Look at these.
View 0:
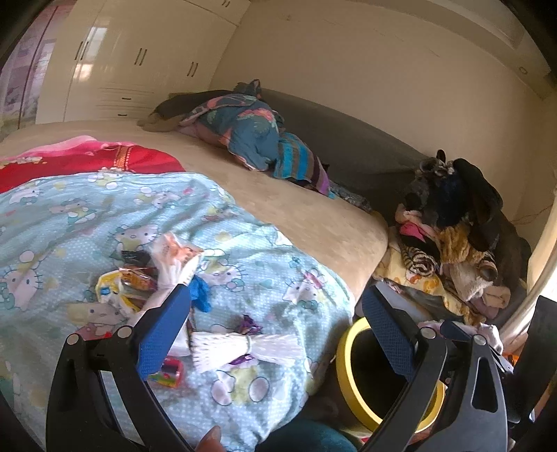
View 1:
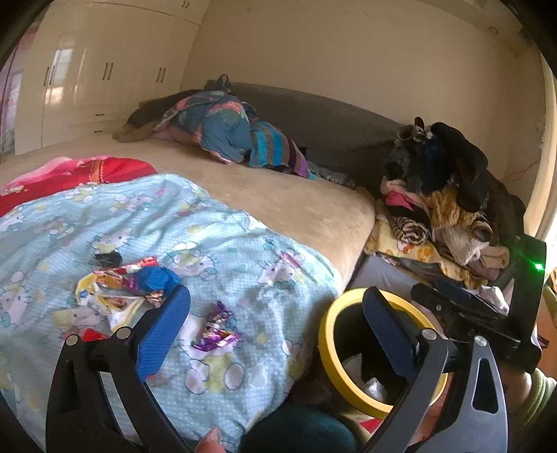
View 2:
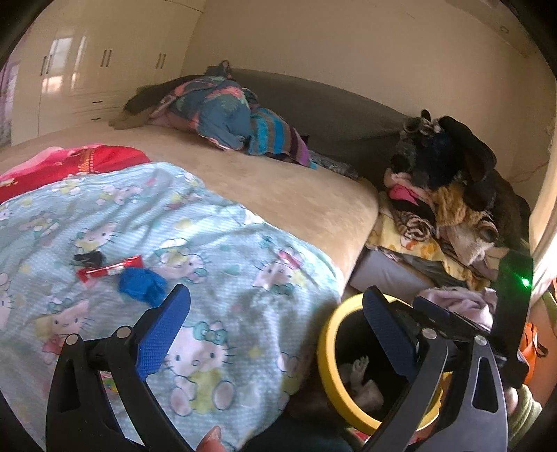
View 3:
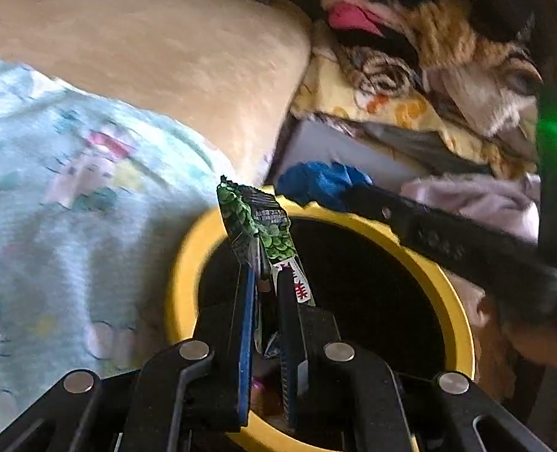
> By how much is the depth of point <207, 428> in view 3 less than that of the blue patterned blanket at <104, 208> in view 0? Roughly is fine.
1 ft
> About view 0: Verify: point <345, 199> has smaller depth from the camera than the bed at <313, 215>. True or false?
False
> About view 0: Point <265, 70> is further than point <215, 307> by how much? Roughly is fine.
6 ft
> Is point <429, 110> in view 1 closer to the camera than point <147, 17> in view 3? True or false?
False
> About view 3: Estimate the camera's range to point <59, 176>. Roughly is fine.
1 ft
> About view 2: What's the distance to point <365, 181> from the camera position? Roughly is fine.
4 ft
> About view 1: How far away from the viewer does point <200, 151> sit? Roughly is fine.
4 ft
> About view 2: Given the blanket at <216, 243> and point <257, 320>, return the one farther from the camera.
The blanket at <216, 243>
